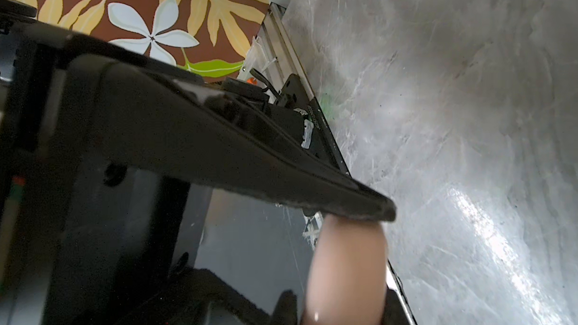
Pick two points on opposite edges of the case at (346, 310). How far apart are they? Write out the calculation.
Real size ~ 2.0 cm
Edge pixels: (304, 304), (382, 316)
Apparent size = sqrt((382 - 304)**2 + (316 - 304)**2) = 79 px
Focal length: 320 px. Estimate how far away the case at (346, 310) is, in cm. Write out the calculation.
Depth = focal length * real size / apparent size = 320 * 2.0 / 79 = 8.1 cm
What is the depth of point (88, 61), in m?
0.08
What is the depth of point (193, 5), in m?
0.57
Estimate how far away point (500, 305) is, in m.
0.21
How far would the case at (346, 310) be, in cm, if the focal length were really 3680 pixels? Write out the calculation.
Depth = focal length * real size / apparent size = 3680 * 2.0 / 79 = 93.2 cm
